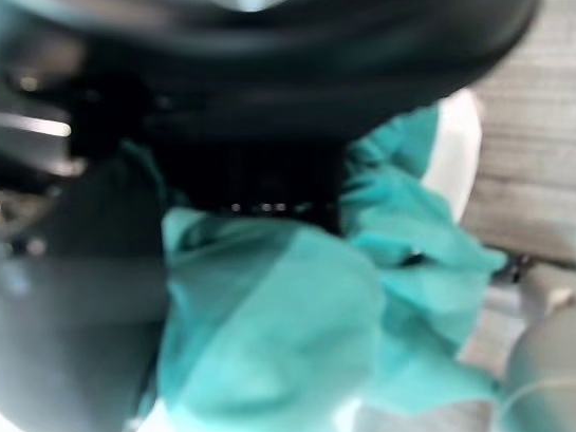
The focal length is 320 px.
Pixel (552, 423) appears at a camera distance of 15 centimeters.
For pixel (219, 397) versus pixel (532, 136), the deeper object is pixel (532, 136).
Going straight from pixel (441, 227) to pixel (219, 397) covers 11 centimeters.
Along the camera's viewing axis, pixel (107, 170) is 6 centimeters out.
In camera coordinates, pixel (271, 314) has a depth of 8 centimeters.
